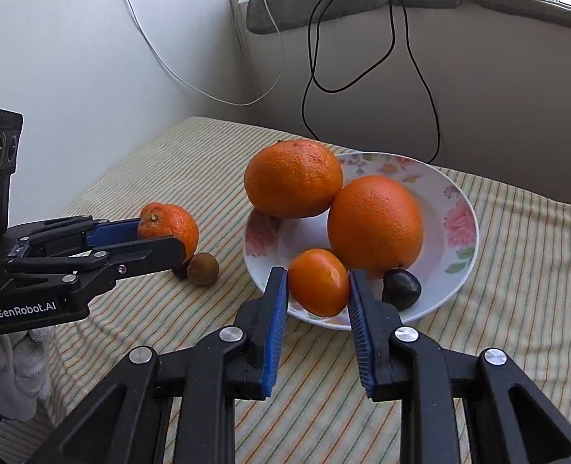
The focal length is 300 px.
Question: Find the depth of the point at (306, 157). (Unit: cm) Roughly is fine. Say it as you would aloud.
Answer: twenty centimetres

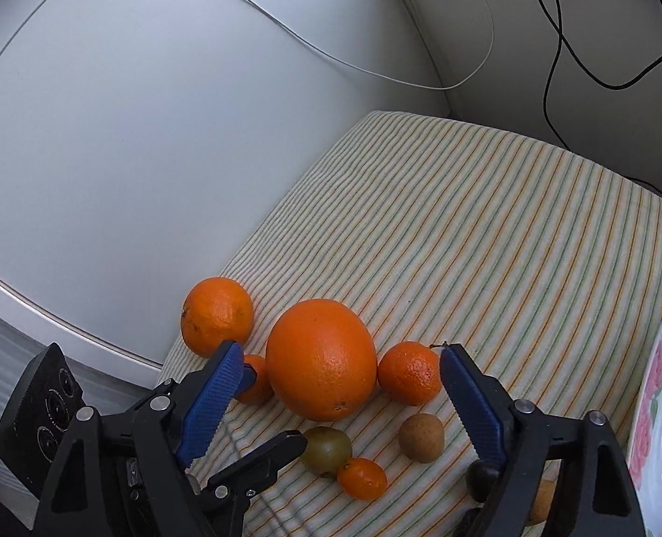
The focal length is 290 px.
Question: Find the depth of the point at (398, 347). (Unit: cm) Roughly is fine. Say it as you would aloud.
Answer: fourteen centimetres

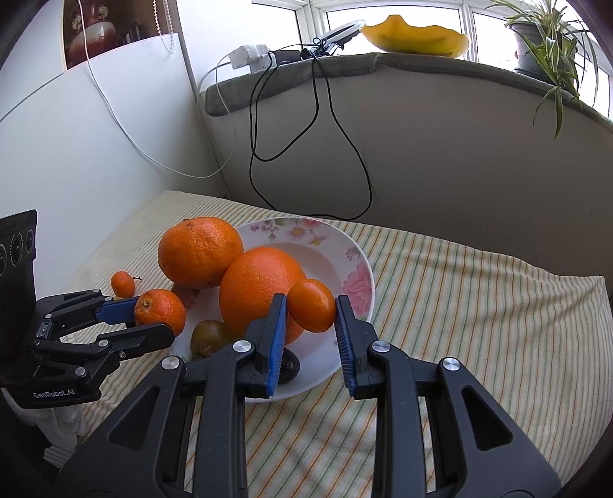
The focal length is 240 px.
Question: Find the depth of the point at (340, 440). (Unit: cm) Roughly is fine. Say it as you would aloud.
Answer: eleven centimetres

